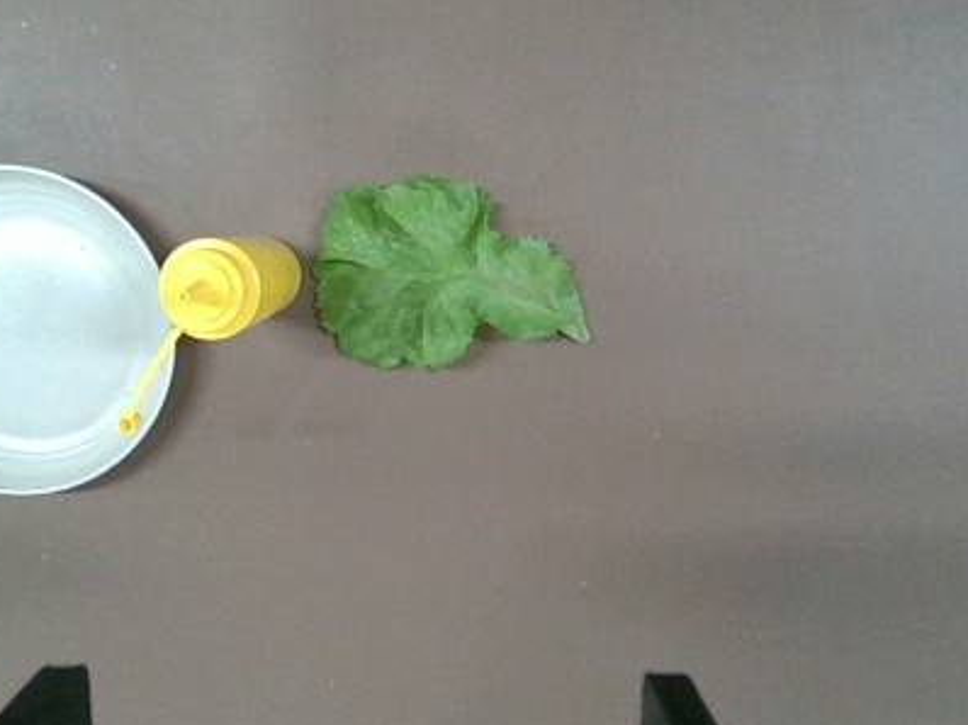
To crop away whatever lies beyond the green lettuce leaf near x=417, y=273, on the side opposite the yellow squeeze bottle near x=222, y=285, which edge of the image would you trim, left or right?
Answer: right
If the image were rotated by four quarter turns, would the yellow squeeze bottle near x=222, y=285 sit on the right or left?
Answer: left
